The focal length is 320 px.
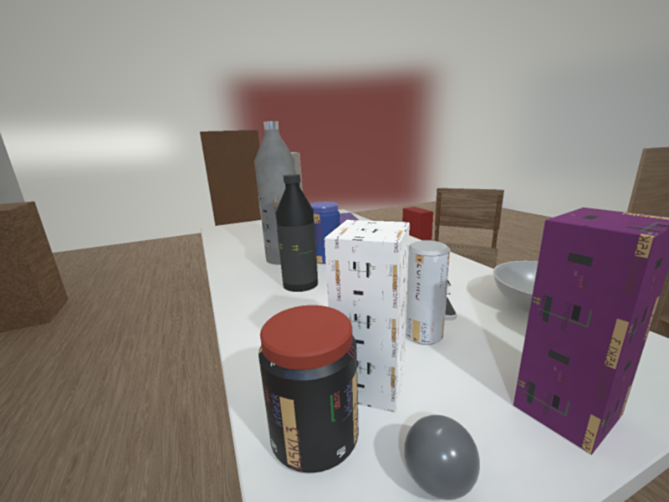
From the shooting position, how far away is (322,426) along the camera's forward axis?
253mm

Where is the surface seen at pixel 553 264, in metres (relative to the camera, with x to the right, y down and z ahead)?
(0.184, 0.012, 0.271)

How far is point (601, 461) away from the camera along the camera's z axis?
0.895 ft

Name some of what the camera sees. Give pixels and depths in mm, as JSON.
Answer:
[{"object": "can", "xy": [426, 291], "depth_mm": 407}, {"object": "box", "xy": [372, 302], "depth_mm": 297}, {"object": "jar", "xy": [310, 386], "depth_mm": 239}, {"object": "bottle", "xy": [296, 238], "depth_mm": 573}]

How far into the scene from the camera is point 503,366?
1.280ft

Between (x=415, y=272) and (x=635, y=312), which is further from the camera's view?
(x=415, y=272)

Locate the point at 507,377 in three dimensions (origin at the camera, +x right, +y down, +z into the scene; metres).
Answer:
(0.199, 0.146, 0.371)

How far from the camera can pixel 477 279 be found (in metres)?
0.63

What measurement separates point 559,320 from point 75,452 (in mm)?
1847

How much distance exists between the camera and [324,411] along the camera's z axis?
24.9cm

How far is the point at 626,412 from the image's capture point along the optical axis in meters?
0.32

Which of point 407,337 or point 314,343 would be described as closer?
point 314,343

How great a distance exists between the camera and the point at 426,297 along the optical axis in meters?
0.41

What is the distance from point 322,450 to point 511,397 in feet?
0.70

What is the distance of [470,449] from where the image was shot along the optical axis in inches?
9.30

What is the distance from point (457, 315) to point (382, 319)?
0.799ft

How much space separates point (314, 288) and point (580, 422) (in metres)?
0.43

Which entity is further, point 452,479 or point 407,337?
point 407,337
